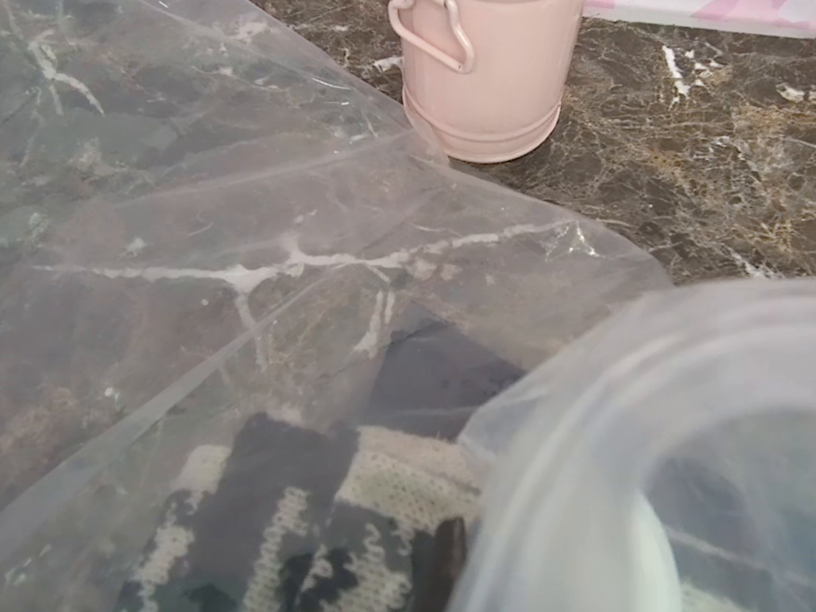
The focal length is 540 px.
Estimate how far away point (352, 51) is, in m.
0.33
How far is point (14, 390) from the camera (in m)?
0.23
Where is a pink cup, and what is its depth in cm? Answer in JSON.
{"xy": [482, 11], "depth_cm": 21.5}
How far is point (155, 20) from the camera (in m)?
0.34
